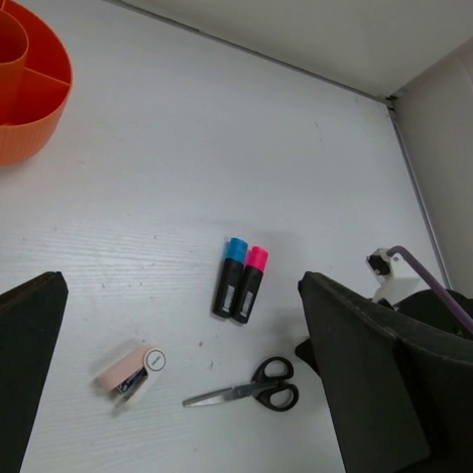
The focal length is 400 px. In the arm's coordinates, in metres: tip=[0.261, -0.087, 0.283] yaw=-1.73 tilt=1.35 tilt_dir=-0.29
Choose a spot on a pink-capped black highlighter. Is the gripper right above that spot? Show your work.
Pink-capped black highlighter: at (254, 266)
Going straight down, the gripper lands at: (49, 361)
Offset right in the image ≈ 0.236 m
Offset up in the image ≈ 0.130 m
Image right, in the arm's axes = (cos(yaw), sin(yaw)) = (cos(-1.73), sin(-1.73)) = (-0.159, -0.987)
Image up, in the arm's axes = (-sin(yaw), cos(yaw)) = (0.987, -0.159)
Move = offset right × image right + offset up × image up = 0.236 × (-0.159, -0.987) + 0.130 × (0.987, -0.159) = (0.091, -0.254) m
Goal = tip + move = (0.261, -0.087) + (0.091, -0.254) = (0.352, -0.341) m
Distance to move = √(0.091² + (-0.254)²) = 0.270 m
Lined up (within 0.02 m)? 0.270 ≥ 0.02, so no
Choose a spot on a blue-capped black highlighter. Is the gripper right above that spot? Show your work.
Blue-capped black highlighter: at (237, 248)
Going straight down, the gripper lands at: (49, 361)
Offset right in the image ≈ 0.211 m
Offset up in the image ≈ 0.150 m
Image right, in the arm's axes = (cos(yaw), sin(yaw)) = (cos(-1.73), sin(-1.73)) = (-0.159, -0.987)
Image up, in the arm's axes = (-sin(yaw), cos(yaw)) = (0.987, -0.159)
Move = offset right × image right + offset up × image up = 0.211 × (-0.159, -0.987) + 0.150 × (0.987, -0.159) = (0.115, -0.232) m
Goal = tip + move = (0.261, -0.087) + (0.115, -0.232) = (0.376, -0.319) m
Distance to move = √(0.115² + (-0.232)²) = 0.259 m
Lined up (within 0.02 m)? 0.259 ≥ 0.02, so no
